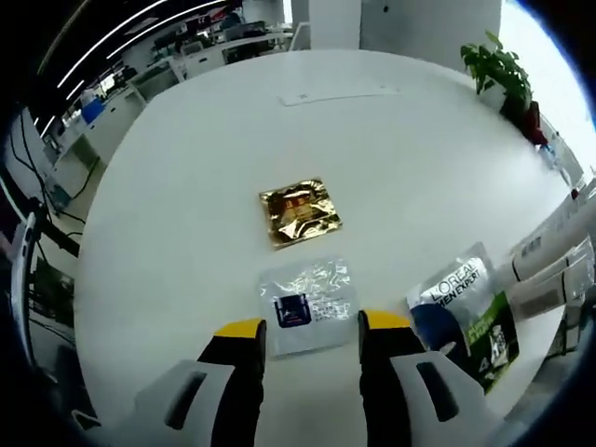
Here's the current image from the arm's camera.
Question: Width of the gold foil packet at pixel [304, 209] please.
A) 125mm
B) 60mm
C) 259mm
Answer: B

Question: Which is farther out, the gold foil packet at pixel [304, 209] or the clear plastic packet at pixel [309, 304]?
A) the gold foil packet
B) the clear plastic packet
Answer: A

